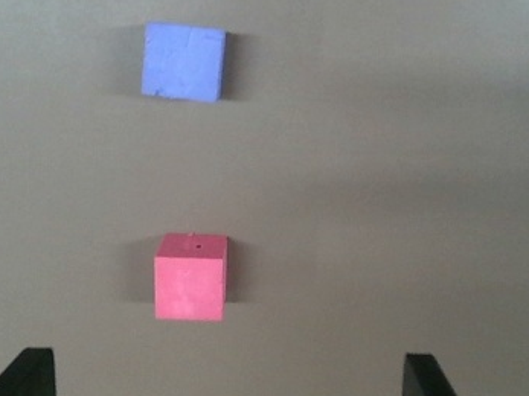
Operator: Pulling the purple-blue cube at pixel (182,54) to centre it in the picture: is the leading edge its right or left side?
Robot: Right
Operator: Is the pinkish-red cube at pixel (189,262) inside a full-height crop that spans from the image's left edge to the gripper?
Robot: Yes
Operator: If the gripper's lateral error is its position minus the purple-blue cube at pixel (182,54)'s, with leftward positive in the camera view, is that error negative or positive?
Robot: Negative
